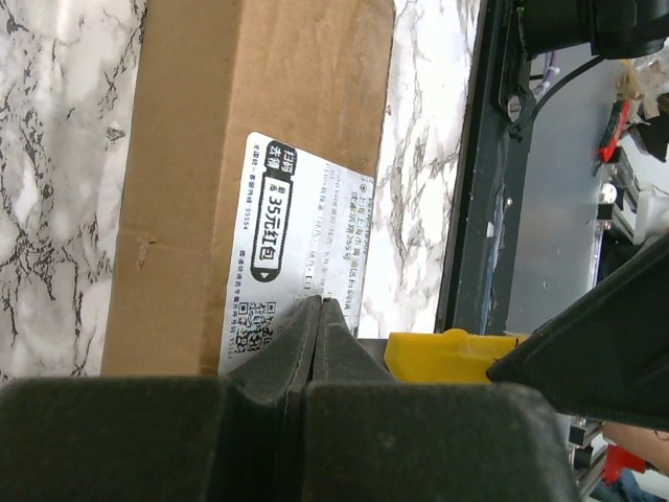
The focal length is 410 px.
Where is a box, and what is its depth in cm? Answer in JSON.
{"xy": [243, 78], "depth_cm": 12.1}
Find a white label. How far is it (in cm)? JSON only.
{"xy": [303, 225], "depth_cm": 14.4}
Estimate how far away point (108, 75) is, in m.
0.157
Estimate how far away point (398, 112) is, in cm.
29.5
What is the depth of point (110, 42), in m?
0.157
